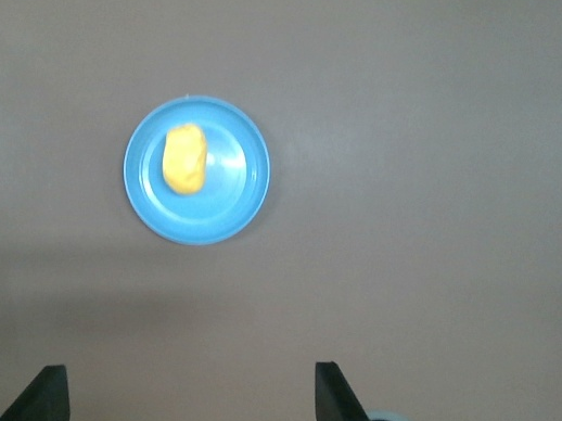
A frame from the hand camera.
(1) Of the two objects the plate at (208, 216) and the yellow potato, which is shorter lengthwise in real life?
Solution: the yellow potato
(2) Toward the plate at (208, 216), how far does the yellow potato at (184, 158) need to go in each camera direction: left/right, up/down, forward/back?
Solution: 1.2 inches right, 2.9 inches down, 1.6 inches forward
